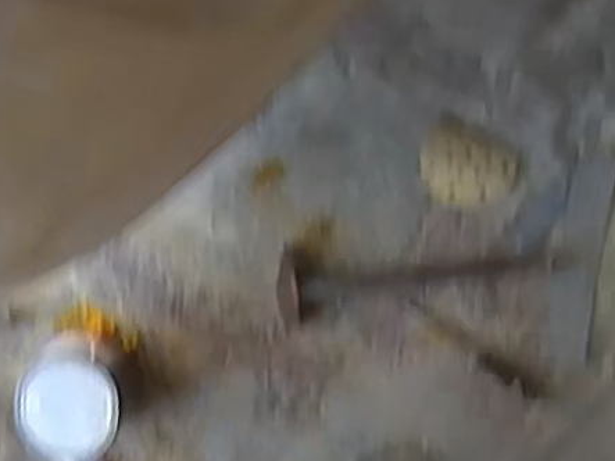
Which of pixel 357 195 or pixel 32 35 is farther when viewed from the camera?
pixel 357 195

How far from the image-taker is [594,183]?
3.986ft

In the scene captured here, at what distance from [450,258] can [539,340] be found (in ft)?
0.579

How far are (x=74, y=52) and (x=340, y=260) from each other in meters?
0.801

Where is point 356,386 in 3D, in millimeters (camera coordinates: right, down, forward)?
(73, 235, 1219)

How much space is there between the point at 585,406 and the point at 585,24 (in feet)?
1.848

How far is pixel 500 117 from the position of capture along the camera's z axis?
1211mm

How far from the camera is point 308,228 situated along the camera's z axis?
1.212 meters

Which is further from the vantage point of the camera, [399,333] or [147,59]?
[399,333]

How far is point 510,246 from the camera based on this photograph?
1.209 m

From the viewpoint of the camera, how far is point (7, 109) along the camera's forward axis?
0.447 meters

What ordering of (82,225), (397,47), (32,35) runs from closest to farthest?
(32,35)
(82,225)
(397,47)

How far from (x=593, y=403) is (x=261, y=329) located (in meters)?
0.500

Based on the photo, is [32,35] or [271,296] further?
[271,296]

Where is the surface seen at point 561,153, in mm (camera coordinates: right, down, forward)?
(375, -114, 1218)

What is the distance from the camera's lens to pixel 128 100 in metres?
0.498

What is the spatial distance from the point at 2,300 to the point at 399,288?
1.955ft

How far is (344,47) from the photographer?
46.92 inches

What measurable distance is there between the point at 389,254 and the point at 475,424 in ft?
0.923

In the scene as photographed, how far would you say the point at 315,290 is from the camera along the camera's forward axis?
121.5 centimetres

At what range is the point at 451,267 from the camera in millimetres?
1213

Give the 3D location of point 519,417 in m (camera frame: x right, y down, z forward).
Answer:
(0.314, 0.277, 1.215)

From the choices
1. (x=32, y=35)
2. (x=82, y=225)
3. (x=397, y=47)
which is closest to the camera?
(x=32, y=35)
